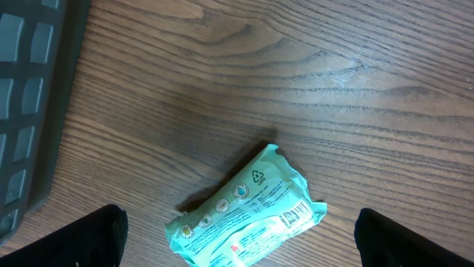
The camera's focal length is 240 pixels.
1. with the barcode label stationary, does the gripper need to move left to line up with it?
Nope
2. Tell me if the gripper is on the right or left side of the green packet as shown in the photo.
left
